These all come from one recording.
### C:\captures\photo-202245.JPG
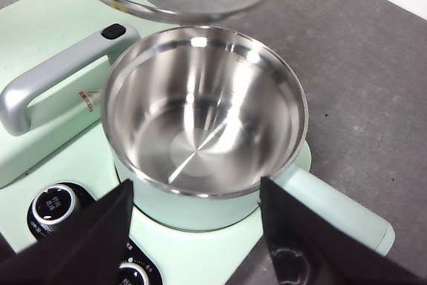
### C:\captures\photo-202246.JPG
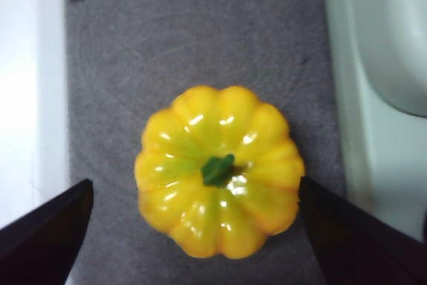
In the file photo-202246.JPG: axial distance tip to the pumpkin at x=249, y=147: 24 millimetres
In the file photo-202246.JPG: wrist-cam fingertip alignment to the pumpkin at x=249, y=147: right 22 millimetres / up 5 millimetres
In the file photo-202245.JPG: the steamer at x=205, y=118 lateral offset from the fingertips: right 9 millimetres
